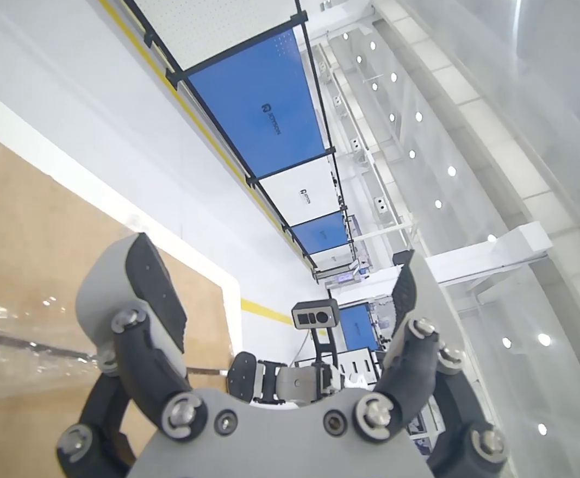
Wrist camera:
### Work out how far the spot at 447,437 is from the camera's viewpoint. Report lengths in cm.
7.1 cm

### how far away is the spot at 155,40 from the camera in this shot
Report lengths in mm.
1795 mm

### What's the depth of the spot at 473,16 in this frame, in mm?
4175 mm

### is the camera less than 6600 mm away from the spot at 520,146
yes

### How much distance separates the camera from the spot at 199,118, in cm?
239.9 cm

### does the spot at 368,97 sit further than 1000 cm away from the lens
no

